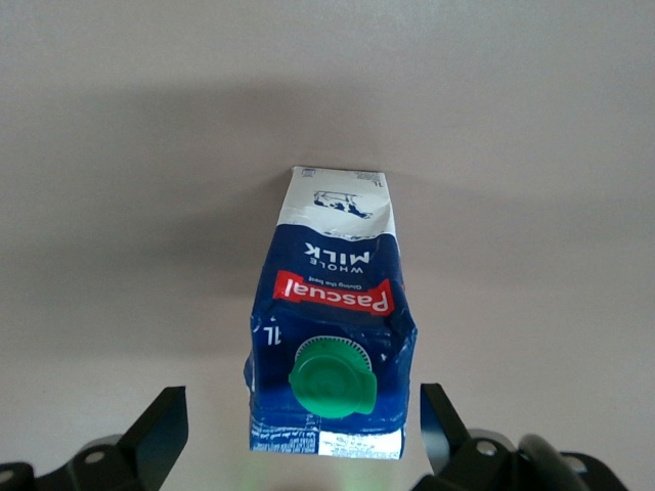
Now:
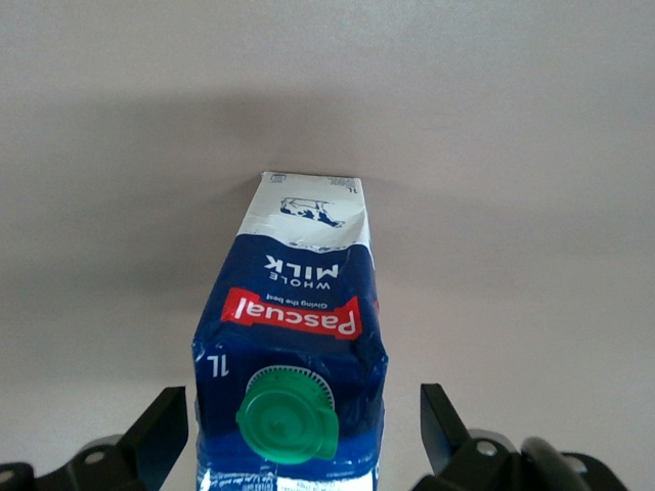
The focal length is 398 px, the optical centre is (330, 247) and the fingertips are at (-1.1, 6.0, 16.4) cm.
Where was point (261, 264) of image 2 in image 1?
[301, 250]
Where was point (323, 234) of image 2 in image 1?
[354, 225]
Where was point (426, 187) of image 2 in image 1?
[446, 181]
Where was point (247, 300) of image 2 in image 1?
[293, 281]
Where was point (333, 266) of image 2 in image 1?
[364, 253]
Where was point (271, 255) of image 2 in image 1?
[310, 242]
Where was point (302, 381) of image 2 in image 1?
[345, 348]
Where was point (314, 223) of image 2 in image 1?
[345, 214]
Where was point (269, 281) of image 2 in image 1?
[310, 266]
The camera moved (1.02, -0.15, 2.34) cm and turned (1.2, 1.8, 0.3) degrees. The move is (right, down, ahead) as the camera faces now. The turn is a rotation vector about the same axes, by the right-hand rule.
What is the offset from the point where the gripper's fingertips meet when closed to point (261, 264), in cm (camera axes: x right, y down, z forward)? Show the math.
Match in image 1: (301, 250)
Lens distortion: small
Without the rotation = (301, 250) rotated by (-1.2, -1.8, -0.3) degrees = (288, 259)
Parallax in x = 288 − 261 = 27 px
Pixels from centre = 288 − 330 = -42 px
Depth = (focal length × move right − pixels from centre × move ahead) ÷ parallax = (398 × 1.02 − (-42) × 2.34) ÷ 27 = (405.96 − (-98.28)) ÷ 27 = 504.24 ÷ 27 = 18.7 cm
Right of the camera = (x − centre x) × depth ÷ focal length = (261 − 330) × 18.7 ÷ 398 = -3.2 cm
Down from the camera = (y − centre y) × depth ÷ focal length = (264 − 247) × 18.7 ÷ 398 = 0.8 cm
From the fingertips = (right, down, depth) − fingertips = (-3.2, 0.8, 18.7) − (-1.1, 6.0, 16.4) = (-2.1, -5.2, 2.3) cm
Between the fingers? no
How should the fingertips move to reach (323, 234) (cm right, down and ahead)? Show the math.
Match in image 1: (354, 225)
Lens distortion: small
Without the rotation = (354, 225) rotated by (-1.2, -1.8, -0.3) degrees = (341, 233)
Parallax in x = 341 − 323 = 18 px
Pixels from centre = 341 − 330 = 11 px
Depth = (focal length × move right − pixels from centre × move ahead) ÷ parallax = (398 × 1.02 − 11 × 2.34) ÷ 18 = (405.96 − 25.74) ÷ 18 = 380.22 ÷ 18 = 21.1 cm
Right of the camera = (x − centre x) × depth ÷ focal length = (323 − 330) × 21.1 ÷ 398 = -0.4 cm
Down from the camera = (y − centre y) × depth ÷ focal length = (234 − 247) × 21.1 ÷ 398 = -0.7 cm
From the fingertips = (right, down, depth) − fingertips = (-0.4, -0.7, 21.1) − (-1.1, 6.0, 16.4) = (0.7, -6.7, 4.7) cm
Between the fingers? no
